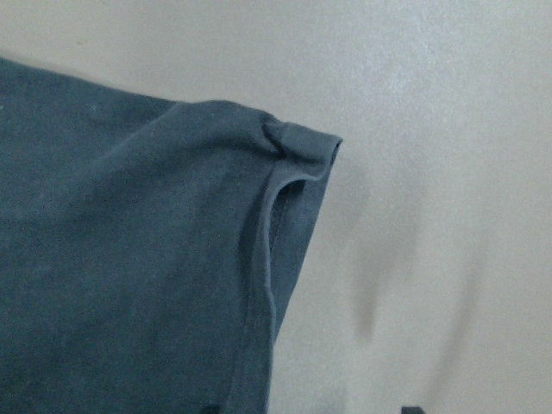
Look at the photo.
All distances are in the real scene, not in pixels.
Input: For the log: distance between point <448, 284> and point <393, 348>? Use a full sentence.
Output: The segment joining point <448, 284> and point <393, 348> has a length of 40 millimeters.
Input: How far is point <388, 127> from where the picture was taken? Tell me briefly.
Output: Along the camera's viewing axis, point <388, 127> is 190 millimeters out.
Input: Could you estimate how far point <393, 348> is from the camera? Use a full sentence.
Output: Seen from the camera, point <393, 348> lies at a depth of 188 millimeters.
Input: Distance of point <254, 36> from camera < 310 millimeters? (yes/no)
Output: yes
Input: distance camera point <448, 284>
Tell me briefly.
Output: Point <448, 284> has a depth from the camera of 191 millimeters.
Input: What's the depth of point <92, 235> in this frame? Tell me briefly.
Output: Point <92, 235> is at a depth of 183 millimeters.
